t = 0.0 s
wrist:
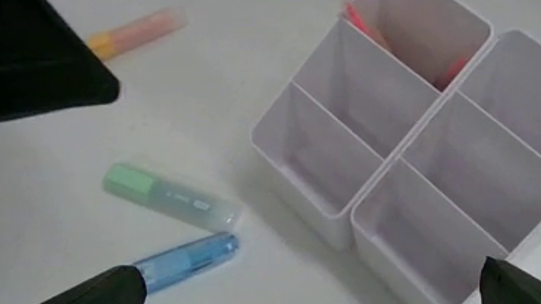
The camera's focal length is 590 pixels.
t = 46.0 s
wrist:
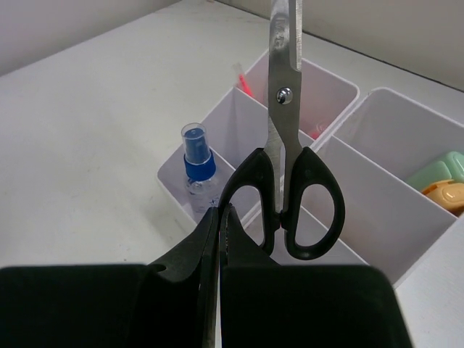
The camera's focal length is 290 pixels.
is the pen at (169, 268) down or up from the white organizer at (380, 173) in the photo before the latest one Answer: down
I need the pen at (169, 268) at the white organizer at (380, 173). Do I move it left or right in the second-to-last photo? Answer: right
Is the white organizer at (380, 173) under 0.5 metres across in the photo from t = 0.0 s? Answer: yes
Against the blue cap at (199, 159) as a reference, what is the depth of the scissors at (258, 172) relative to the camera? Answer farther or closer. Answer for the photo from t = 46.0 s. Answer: closer
